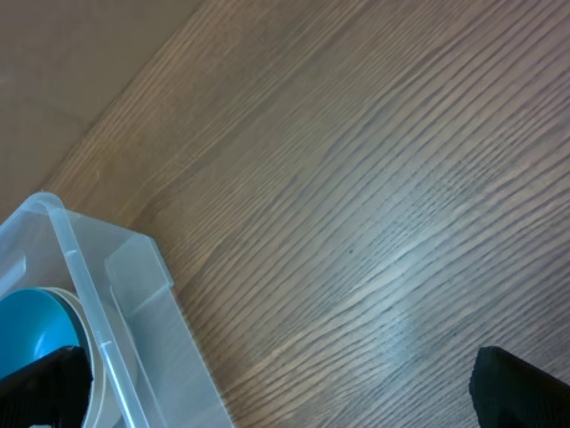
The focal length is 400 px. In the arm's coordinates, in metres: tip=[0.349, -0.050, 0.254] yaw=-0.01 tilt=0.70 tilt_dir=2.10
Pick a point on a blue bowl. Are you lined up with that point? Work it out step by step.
Blue bowl: at (31, 325)
Where the gripper would land, going straight down: (403, 311)
Gap right in the image ~ -0.380 m
Gap up in the image ~ -0.024 m
Image right, in the arm's axes = (cos(yaw), sin(yaw)) = (cos(-0.01), sin(-0.01)) = (1.000, -0.010)
Image up, in the arm's axes = (-sin(yaw), cos(yaw)) = (0.010, 1.000)
Move = gap right * image right + gap up * image up = -0.380 * (1.000, -0.010) + (-0.024) * (0.010, 1.000) = (-0.380, -0.020) m
Target = tip + move = (0.349, -0.050) + (-0.380, -0.020) = (-0.031, -0.070) m
Length of the move = sqrt((-0.380)**2 + (-0.020)**2) = 0.381 m
Lined up (within 0.02 m)? 0.381 >= 0.02, so no
